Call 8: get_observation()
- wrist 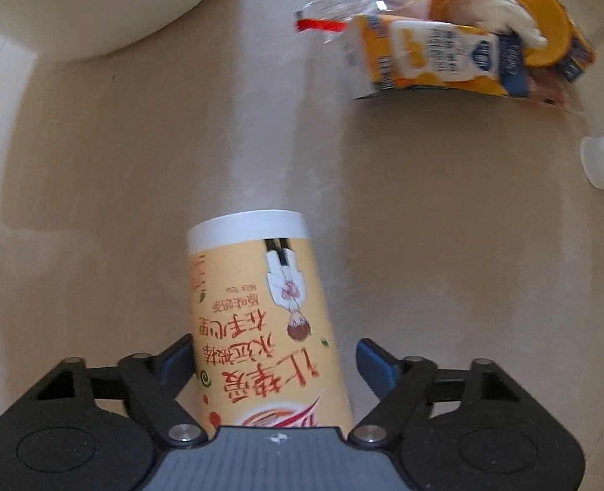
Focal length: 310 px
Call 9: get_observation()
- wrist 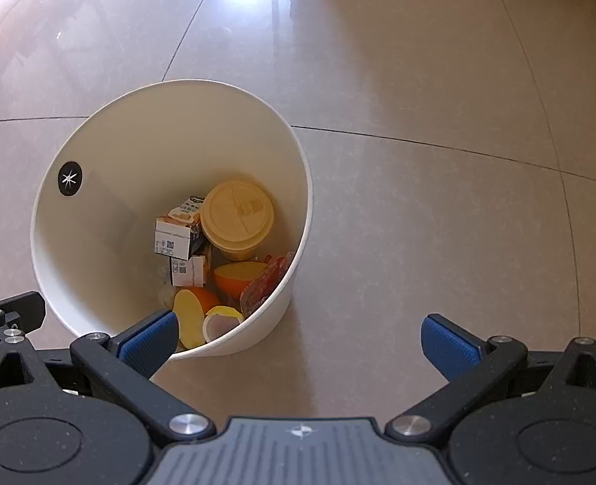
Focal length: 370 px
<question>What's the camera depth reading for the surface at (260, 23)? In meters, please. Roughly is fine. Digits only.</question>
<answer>0.69</answer>
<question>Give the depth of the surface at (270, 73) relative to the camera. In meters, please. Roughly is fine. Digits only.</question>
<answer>0.64</answer>
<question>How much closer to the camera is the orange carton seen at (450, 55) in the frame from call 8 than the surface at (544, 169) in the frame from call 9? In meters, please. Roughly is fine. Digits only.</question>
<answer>0.43</answer>
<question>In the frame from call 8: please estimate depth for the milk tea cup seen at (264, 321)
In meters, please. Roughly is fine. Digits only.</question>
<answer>0.10</answer>
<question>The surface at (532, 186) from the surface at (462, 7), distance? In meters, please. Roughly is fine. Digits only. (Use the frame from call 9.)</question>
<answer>0.50</answer>
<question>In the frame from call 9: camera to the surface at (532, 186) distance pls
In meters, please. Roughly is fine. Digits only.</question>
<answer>0.55</answer>
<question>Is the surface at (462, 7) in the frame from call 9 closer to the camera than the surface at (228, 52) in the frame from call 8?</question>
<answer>nope</answer>
